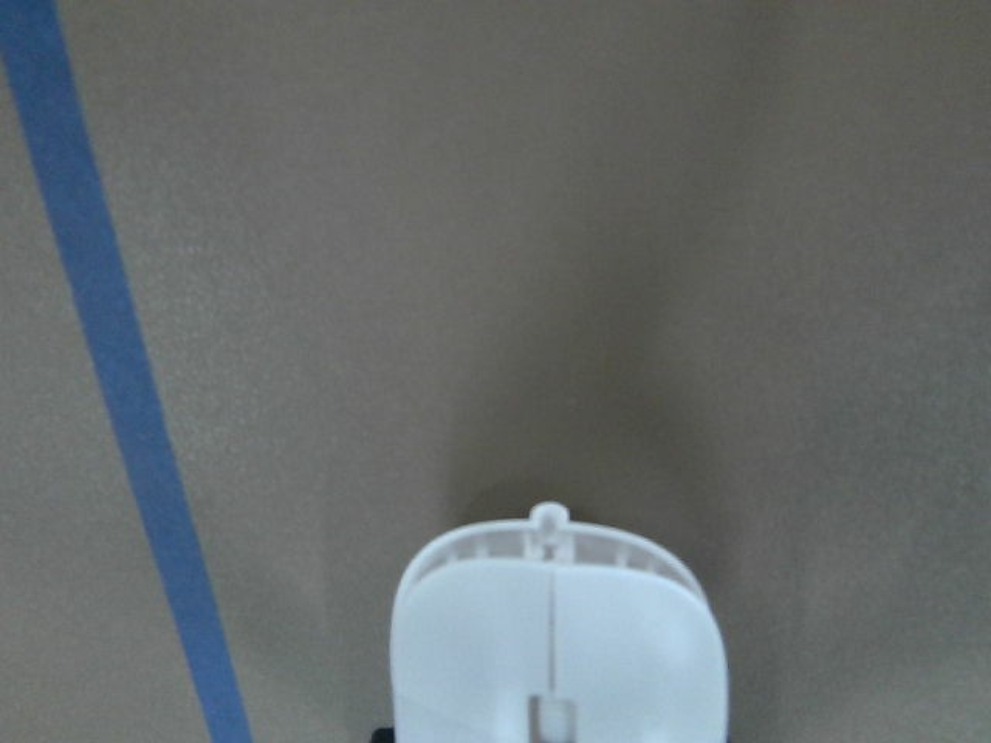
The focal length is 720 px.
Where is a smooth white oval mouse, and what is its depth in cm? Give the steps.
Location: (545, 627)
Opposite edges: (392, 623), (714, 623)
Size in pixels = 714 - 392 = 322 px
Physical size: about 5.7 cm
Depth = focal length * physical size / size in pixels = 720 * 5.7 / 322 = 12.7 cm
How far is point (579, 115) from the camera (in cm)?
10.1
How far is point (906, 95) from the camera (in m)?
0.10
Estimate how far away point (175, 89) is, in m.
0.10
